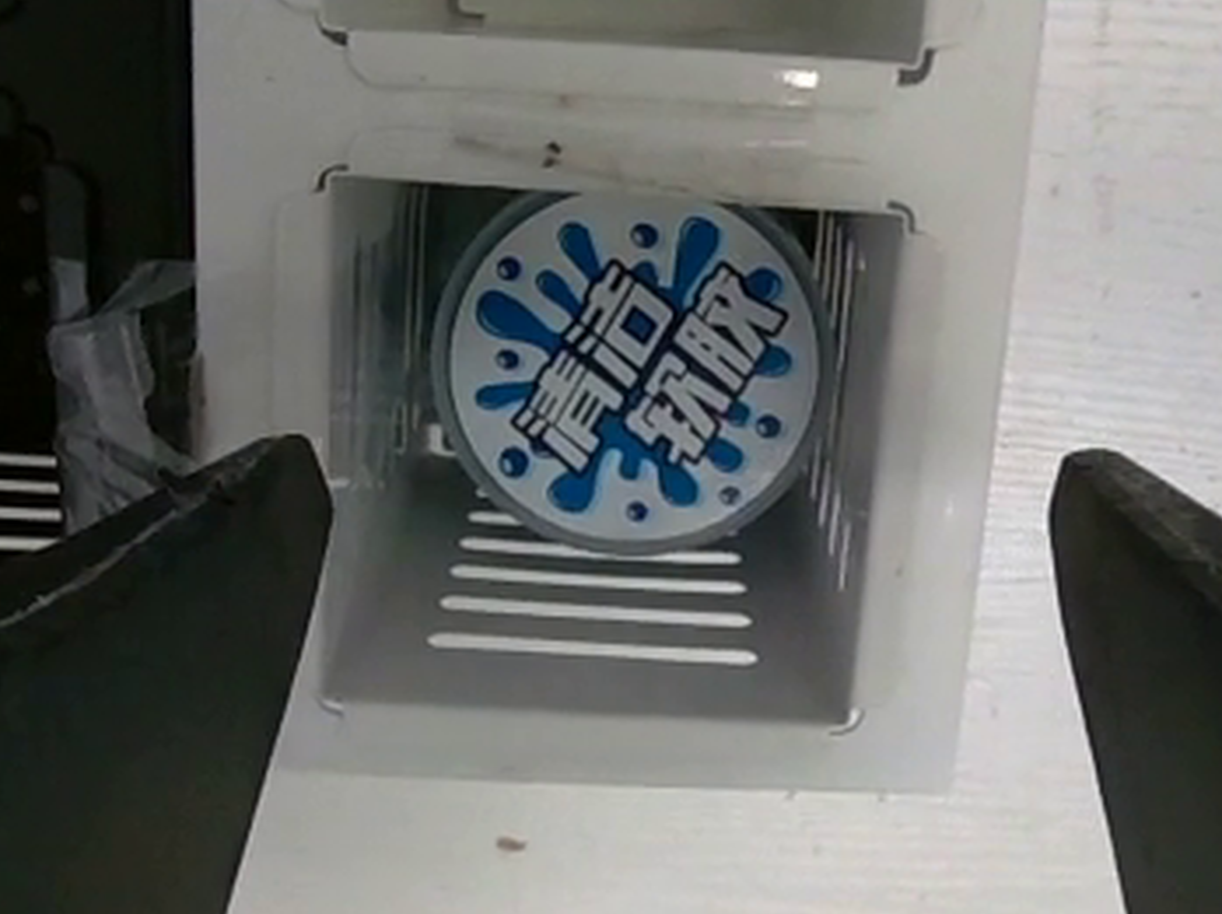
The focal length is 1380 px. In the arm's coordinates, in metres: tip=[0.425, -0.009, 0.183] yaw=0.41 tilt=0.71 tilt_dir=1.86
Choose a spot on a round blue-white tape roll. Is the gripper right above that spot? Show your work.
Round blue-white tape roll: at (635, 348)
Going straight down, the gripper lands at: (655, 351)
Offset right in the image ≈ -0.003 m
Offset up in the image ≈ 0.000 m
Image right, in the arm's axes = (cos(yaw), sin(yaw)) = (cos(0.41), sin(0.41)) = (0.917, 0.399)
Image up, in the arm's axes = (-sin(yaw), cos(yaw)) = (-0.399, 0.917)
Move = offset right × image right + offset up × image up = -0.003 × (0.917, 0.399) + 0.000 × (-0.399, 0.917) = (-0.003, -0.001) m
Target = tip + move = (0.425, -0.009) + (-0.003, -0.001) = (0.422, -0.010) m
Length of the move = √((-0.003)² + (-0.001)²) = 0.003 m
Lined up (within 0.02 m)? 0.003 < 0.02, so yes
